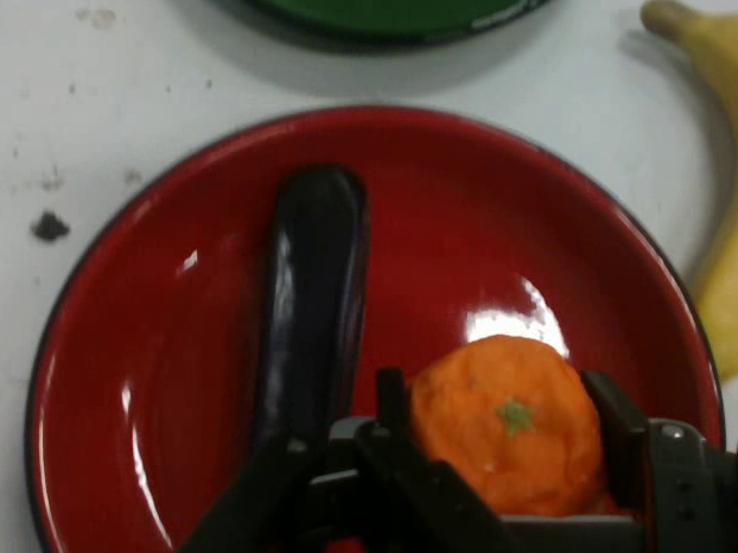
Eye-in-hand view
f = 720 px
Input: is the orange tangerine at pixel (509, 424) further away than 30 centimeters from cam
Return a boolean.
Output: False
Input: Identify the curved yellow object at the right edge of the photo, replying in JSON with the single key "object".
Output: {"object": "banana"}
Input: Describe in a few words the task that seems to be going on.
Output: Picking or placing a tangerine
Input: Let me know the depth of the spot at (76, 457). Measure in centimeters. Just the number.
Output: 26.2
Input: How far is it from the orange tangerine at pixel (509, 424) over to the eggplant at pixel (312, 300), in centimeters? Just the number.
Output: 13.2
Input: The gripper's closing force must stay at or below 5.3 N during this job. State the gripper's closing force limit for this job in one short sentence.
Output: The closing force limit is 5.3 N.
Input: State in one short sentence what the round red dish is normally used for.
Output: It is normally used for holding or serving food.
